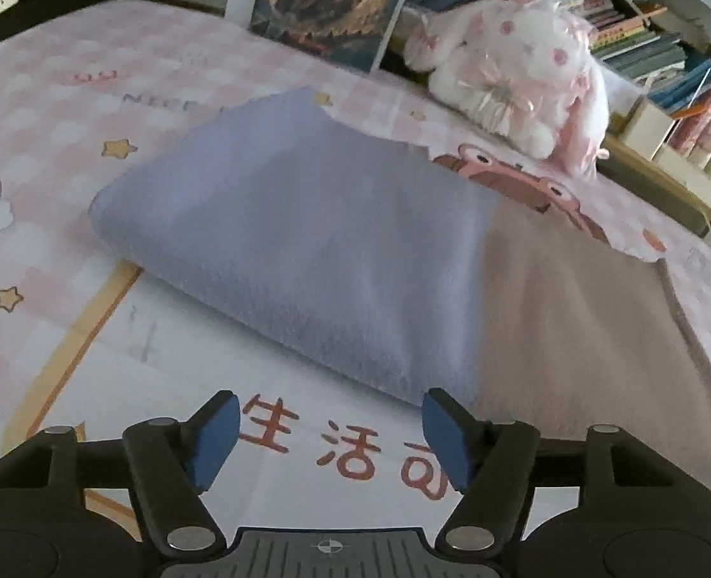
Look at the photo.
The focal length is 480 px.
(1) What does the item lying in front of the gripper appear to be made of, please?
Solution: It appears to be made of soft, slightly fuzzy fabric.
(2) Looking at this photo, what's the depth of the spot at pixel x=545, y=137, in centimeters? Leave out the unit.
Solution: 46.1
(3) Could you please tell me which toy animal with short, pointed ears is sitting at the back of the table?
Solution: The toy at the back actually has long, floppy ears, like a rabbit's.
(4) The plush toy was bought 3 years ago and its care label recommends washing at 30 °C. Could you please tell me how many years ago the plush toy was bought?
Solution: The plush toy was bought 3 years ago.
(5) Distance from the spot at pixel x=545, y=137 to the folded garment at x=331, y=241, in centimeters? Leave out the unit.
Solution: 34.0
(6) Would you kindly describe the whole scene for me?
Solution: A folded two-tone cloth lies on a table with a pink checked, cartoon-printed covering, with a dark gripper in the foreground. Behind the cloth are a plush toy, a picture standing upright and a number of books.
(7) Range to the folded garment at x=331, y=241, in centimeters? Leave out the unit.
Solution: 23.7
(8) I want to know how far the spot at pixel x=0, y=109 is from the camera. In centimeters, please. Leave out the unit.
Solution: 27.9
